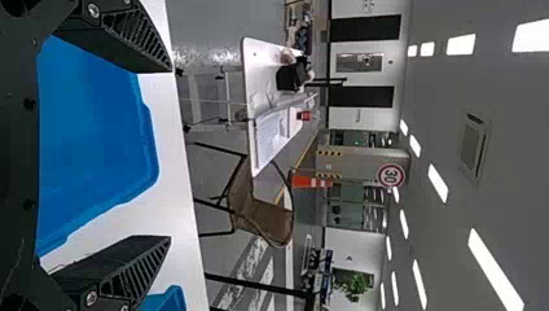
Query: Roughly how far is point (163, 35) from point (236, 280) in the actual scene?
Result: ~6.0 feet.
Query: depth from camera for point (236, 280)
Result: ~6.6 feet.
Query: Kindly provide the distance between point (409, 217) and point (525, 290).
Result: ~15.2 feet.
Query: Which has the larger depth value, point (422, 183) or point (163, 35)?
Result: Point (422, 183).
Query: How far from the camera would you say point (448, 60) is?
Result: ~16.4 feet.
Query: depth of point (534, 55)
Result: ~8.7 feet.
